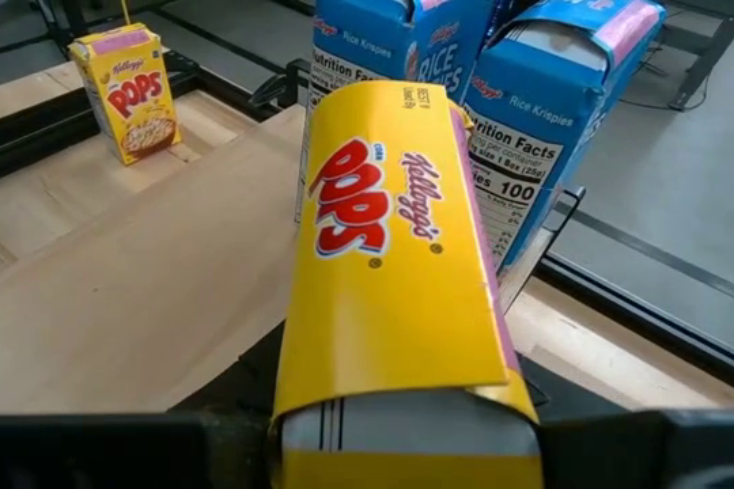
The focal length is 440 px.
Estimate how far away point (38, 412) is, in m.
0.167
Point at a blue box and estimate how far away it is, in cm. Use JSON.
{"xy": [559, 60], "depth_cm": 12.2}
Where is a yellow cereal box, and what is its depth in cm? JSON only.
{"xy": [118, 55], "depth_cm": 41.9}
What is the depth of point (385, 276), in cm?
6.2
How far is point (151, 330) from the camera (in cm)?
19.4
